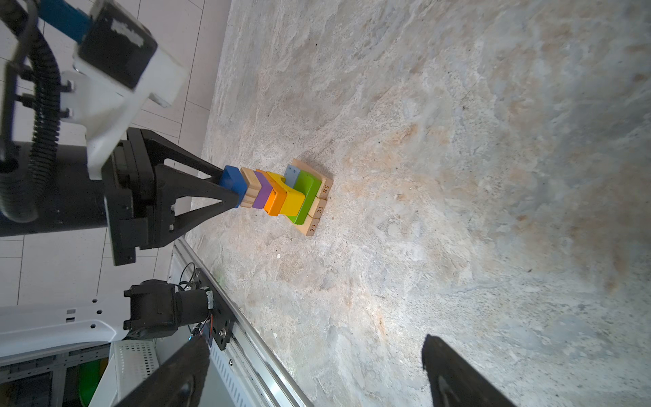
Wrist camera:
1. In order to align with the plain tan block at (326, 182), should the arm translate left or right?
right
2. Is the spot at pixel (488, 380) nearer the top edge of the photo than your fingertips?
no
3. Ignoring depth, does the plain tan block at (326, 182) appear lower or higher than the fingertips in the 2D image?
higher
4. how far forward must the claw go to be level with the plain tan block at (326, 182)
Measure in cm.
21.6 cm
